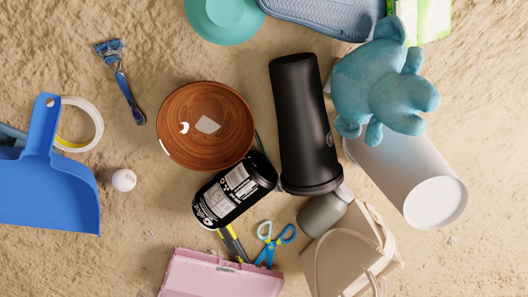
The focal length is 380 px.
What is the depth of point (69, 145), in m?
0.602
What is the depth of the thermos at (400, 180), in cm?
56.4
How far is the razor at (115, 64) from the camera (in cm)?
58.8
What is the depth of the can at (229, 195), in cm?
64.7
